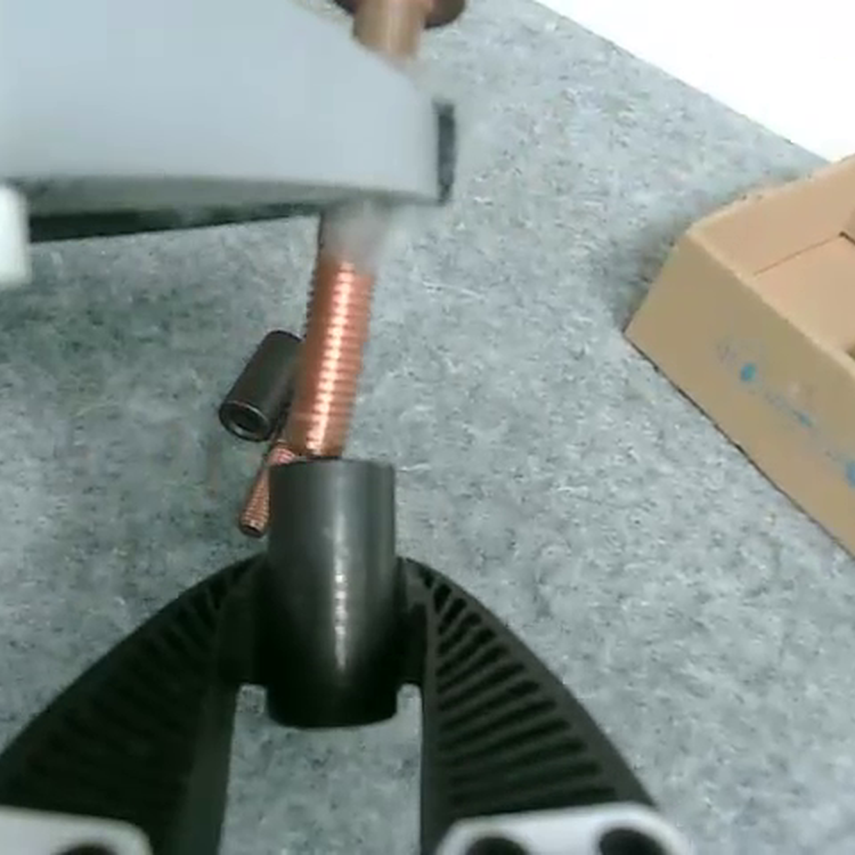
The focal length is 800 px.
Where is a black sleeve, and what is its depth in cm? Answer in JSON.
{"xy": [332, 590], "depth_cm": 10.9}
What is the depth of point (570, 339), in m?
0.295
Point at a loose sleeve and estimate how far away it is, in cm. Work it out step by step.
Pixel: (260, 385)
Opposite edges: (240, 439), (292, 334)
Size in the image = sqrt((292 - 240)^2 + (439 - 334)^2) = 117 px
Actual size ≈ 3.8 cm
Distance = focal length * actual size / size in the image = 800 * 3.8 / 117 = 26.0 cm
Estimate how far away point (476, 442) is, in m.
0.258
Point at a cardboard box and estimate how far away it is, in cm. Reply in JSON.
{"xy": [789, 410], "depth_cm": 25.3}
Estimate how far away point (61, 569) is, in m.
0.211
